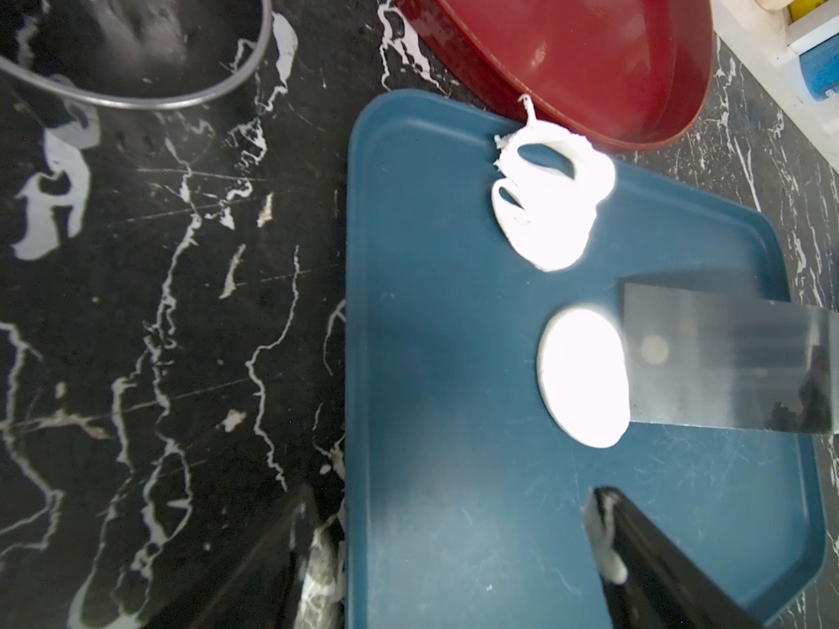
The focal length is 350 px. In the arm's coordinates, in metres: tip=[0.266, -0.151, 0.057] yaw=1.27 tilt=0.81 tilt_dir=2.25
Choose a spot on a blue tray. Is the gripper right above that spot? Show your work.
Blue tray: at (471, 479)
Where the gripper would land: (395, 467)
Offset right in the picture ≈ 0.034 m
Offset up in the picture ≈ -0.008 m
Picture right, in the arm's axes = (cos(yaw), sin(yaw)) = (cos(1.27), sin(1.27)) = (0.296, 0.955)
Picture up, in the arm's axes = (-sin(yaw), cos(yaw)) = (-0.955, 0.296)
Move = offset right · picture right + offset up · picture up = 0.034 · (0.296, 0.955) + (-0.008) · (-0.955, 0.296) = (0.018, 0.030) m
New position = tip + move = (0.266, -0.151) + (0.018, 0.030) = (0.284, -0.121) m
Length of the move = √(0.018² + 0.030²) = 0.035 m
Lined up (within 0.02 m)? 0.035 ≥ 0.02, so no
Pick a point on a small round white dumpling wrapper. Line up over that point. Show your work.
Small round white dumpling wrapper: at (579, 359)
Where the gripper would land: (395, 467)
Offset right in the picture ≈ 0.097 m
Offset up in the picture ≈ 0.039 m
Picture right, in the arm's axes = (cos(yaw), sin(yaw)) = (cos(1.27), sin(1.27)) = (0.296, 0.955)
Picture up, in the arm's axes = (-sin(yaw), cos(yaw)) = (-0.955, 0.296)
Move = offset right · picture right + offset up · picture up = 0.097 · (0.296, 0.955) + 0.039 · (-0.955, 0.296) = (-0.009, 0.104) m
New position = tip + move = (0.266, -0.151) + (-0.009, 0.104) = (0.257, -0.047) m
Length of the move = √((-0.009)² + 0.104²) = 0.104 m
Lined up to begin with (within 0.02 m)? 0.104 ≥ 0.02, so no
